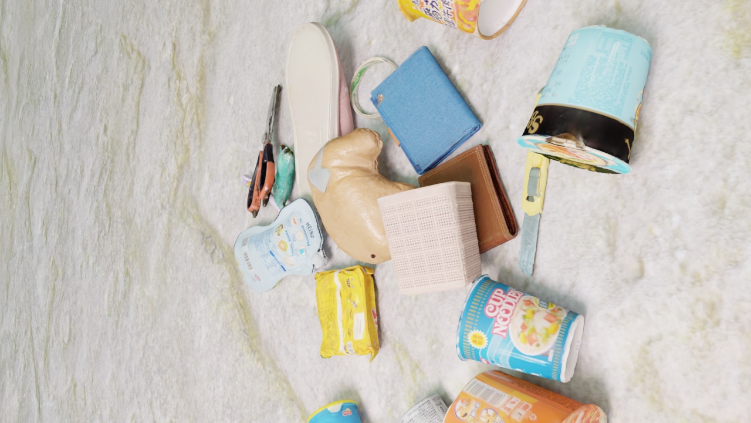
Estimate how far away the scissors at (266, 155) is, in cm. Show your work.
Edges: (281, 86), (250, 212)
True size parallel to the image plane ≈ 20.7 cm
Size in the image = √((281 - 250)² + (212 - 86)²) = 130 px
Focal length ≈ 540 px
Depth = focal length × true size / size in the image = 540 × 20.7 / 130 = 86.0 cm
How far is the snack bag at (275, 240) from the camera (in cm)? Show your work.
Edges: (241, 273), (320, 225)
True size parallel to the image plane ≈ 14.2 cm
Size in the image = √((320 - 241)² + (273 - 225)²) = 92 px
Depth = focal length × true size / size in the image = 540 × 14.2 / 92 = 83.3 cm
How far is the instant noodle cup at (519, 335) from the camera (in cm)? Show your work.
Edges: (460, 314), (581, 341)
True size parallel to the image plane ≈ 13.0 cm
Size in the image = √((581 - 460)² + (341 - 314)²) = 124 px
Depth = focal length × true size / size in the image = 540 × 13.0 / 124 = 56.6 cm
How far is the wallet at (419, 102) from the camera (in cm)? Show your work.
Edges: (393, 71), (452, 152)
True size parallel to the image plane ≈ 12.8 cm
Size in the image = √((452 - 393)² + (152 - 71)²) = 100 px
Depth = focal length × true size / size in the image = 540 × 12.8 / 100 = 69.1 cm
